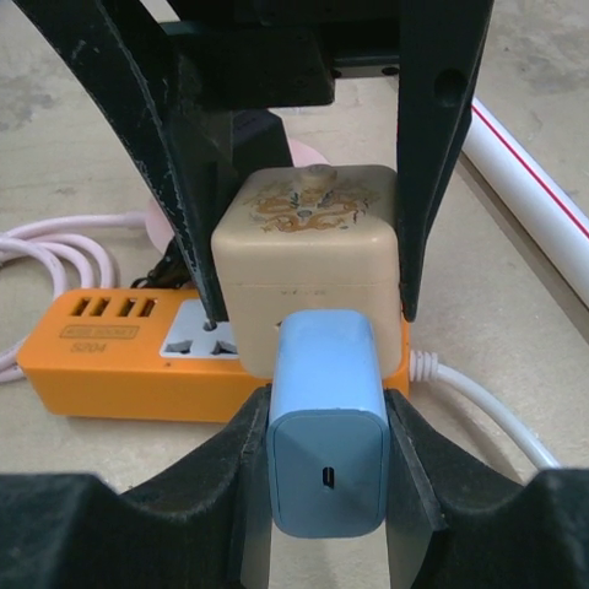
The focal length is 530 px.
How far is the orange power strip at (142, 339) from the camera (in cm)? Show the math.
Physical size ≈ 5.5 cm
Opposite edges: (140, 419), (144, 290)
Size in pixels = √((144 − 140)² + (419 − 290)²) = 129 px
Depth = focal length × physical size ÷ size in pixels = 530 × 5.5 ÷ 129 = 22.6 cm
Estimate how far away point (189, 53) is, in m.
0.16
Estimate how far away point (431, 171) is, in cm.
14.3
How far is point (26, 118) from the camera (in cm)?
39.6
